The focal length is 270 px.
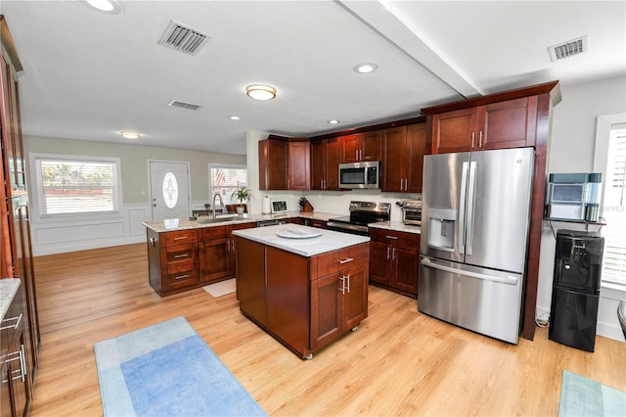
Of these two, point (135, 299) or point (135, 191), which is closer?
point (135, 299)

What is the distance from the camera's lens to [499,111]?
8.06 ft

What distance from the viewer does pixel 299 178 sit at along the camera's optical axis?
16.6ft

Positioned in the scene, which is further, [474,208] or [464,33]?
[474,208]

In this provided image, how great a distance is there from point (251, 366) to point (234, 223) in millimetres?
2240

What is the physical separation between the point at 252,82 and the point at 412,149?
2.21 meters

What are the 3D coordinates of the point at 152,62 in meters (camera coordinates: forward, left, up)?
(2.15, 1.29, 1.17)

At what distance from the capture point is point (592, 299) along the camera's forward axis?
2.22 metres

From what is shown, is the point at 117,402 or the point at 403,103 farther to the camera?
the point at 403,103

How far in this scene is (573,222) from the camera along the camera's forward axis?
7.88 feet

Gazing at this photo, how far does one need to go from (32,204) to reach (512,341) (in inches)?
312

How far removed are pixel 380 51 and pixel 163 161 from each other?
6.51 metres

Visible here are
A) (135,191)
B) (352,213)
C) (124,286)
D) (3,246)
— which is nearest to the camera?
(3,246)

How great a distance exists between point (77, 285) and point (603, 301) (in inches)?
242

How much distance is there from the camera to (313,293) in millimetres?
2076

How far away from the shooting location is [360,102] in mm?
3170

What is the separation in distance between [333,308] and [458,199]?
158 centimetres

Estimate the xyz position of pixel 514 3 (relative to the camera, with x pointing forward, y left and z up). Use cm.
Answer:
(148, -112, 113)

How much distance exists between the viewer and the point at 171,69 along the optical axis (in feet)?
7.54

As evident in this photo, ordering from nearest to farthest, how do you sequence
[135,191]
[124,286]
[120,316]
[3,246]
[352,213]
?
[3,246], [120,316], [124,286], [352,213], [135,191]

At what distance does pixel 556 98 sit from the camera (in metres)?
2.42

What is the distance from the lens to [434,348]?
2.33m

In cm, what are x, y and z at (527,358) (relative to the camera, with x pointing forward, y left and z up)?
(220, -176, -123)
